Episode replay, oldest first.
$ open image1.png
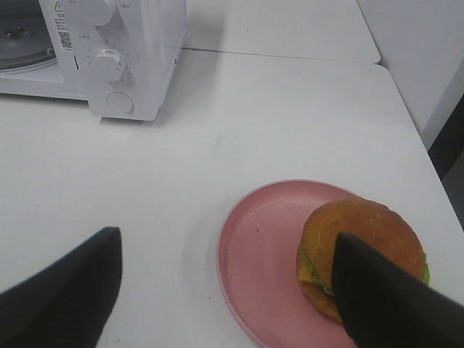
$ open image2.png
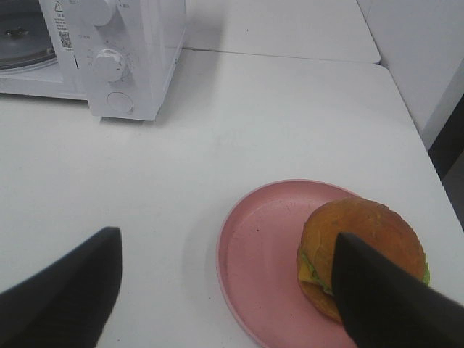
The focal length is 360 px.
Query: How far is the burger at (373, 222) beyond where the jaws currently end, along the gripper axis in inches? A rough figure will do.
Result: 6 in
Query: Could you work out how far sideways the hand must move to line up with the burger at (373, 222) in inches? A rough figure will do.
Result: 5 in right
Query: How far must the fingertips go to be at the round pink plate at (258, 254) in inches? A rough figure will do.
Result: 11 in
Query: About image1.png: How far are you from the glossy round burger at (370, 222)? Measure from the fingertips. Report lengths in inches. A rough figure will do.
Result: 8 in
